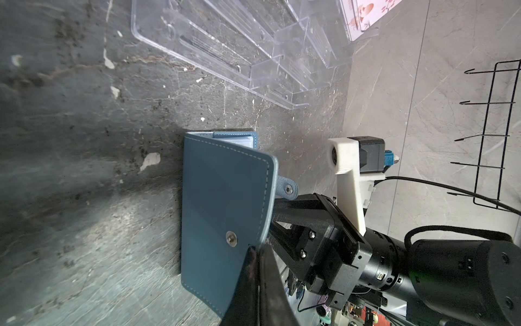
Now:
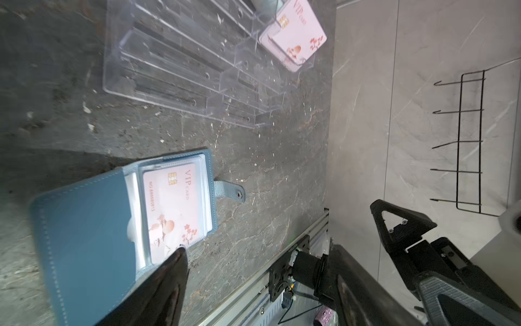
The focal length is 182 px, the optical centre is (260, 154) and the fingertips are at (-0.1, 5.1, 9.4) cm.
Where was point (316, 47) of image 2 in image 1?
[387, 10]
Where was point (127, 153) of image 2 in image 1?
[162, 135]
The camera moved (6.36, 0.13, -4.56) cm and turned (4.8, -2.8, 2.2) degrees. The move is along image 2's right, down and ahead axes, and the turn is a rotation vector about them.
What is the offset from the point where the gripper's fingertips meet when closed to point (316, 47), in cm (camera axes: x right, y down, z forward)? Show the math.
In image 1: (387, 10)
Lens distortion: small
Corrected for the turn = (387, 10) rotated by (-4.8, 2.8, -2.2) degrees = (387, 24)
Shift in x = 387 − 316 = 71 px
Pixels from centre = 387 − 260 = 127 px
Depth = (focal length × move right − pixels from centre × move ahead) ÷ shift = (182 × 6.36 − 127 × (-4.56)) ÷ 71 = (1157.52 − (-579.12)) ÷ 71 = 1736.64 ÷ 71 = 24.5 cm
Right of the camera ≈ 7.6 cm
Down from the camera ≈ -13.4 cm
Offset = (right, down, depth) − fingertips = (7.6, -13.4, 24.5) − (-0.1, 5.1, 9.4) = (7.7, -18.5, 15.1) cm
Is that point where the fingertips would close? no
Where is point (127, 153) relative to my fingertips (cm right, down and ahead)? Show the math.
In image 1: (162, 135)
Lens distortion: small
Corrected for the turn = (162, 135) rotated by (-4.8, 2.8, -2.2) degrees = (173, 154)
Shift in x = 173 − 127 = 46 px
Pixels from centre = 173 − 260 = -87 px
Depth = (focal length × move right − pixels from centre × move ahead) ÷ shift = (182 × 6.36 − (-87) × (-4.56)) ÷ 46 = (1157.52 − 396.72) ÷ 46 = 760.8 ÷ 46 = 16.5 cm
Right of the camera = (x − centre x) × depth ÷ focal length = (127 − 260) × 16.5 ÷ 182 = -12.1 cm
Down from the camera = (y − centre y) × depth ÷ focal length = (153 − 154) × 16.5 ÷ 182 = -0.1 cm
Offset = (right, down, depth) − fingertips = (-12.1, -0.1, 16.5) − (-0.1, 5.1, 9.4) = (-12.0, -5.2, 7.1) cm
Is that point where the fingertips would close? no
